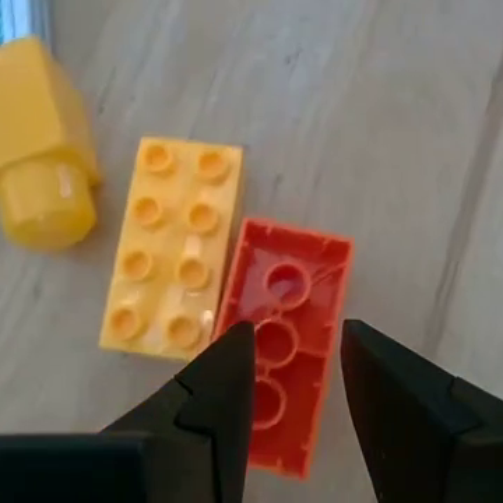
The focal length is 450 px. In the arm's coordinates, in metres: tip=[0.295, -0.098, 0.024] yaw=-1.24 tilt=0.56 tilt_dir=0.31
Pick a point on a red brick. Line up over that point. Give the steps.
Red brick: at (281, 340)
Where the gripper would land: (293, 335)
Offset right in the image ≈ -0.003 m
Offset up in the image ≈ -0.001 m
Image right, in the arm's axes = (cos(yaw), sin(yaw)) = (cos(-1.24), sin(-1.24)) = (0.325, -0.946)
Image up, in the arm's axes = (-sin(yaw), cos(yaw)) = (0.946, 0.325)
Move = offset right × image right + offset up × image up = -0.003 × (0.325, -0.946) + (-0.001) × (0.946, 0.325) = (-0.002, 0.003) m
Target = tip + move = (0.295, -0.098) + (-0.002, 0.003) = (0.293, -0.095) m
Distance to move = √((-0.002)² + 0.003²) = 0.004 m
Lined up before moving (within 0.02 m)? 0.004 < 0.02, so yes
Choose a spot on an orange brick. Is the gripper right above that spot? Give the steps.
Orange brick: at (173, 241)
Where the gripper would land: (293, 335)
Offset right in the image ≈ -0.032 m
Offset up in the image ≈ 0.028 m
Image right, in the arm's axes = (cos(yaw), sin(yaw)) = (cos(-1.24), sin(-1.24)) = (0.325, -0.946)
Image up, in the arm's axes = (-sin(yaw), cos(yaw)) = (0.946, 0.325)
Move = offset right × image right + offset up × image up = -0.032 × (0.325, -0.946) + 0.028 × (0.946, 0.325) = (0.016, 0.039) m
Target = tip + move = (0.295, -0.098) + (0.016, 0.039) = (0.311, -0.059) m
Distance to move = √(0.016² + 0.039²) = 0.042 m
Lined up (within 0.02 m)? 0.042 ≥ 0.02, so no
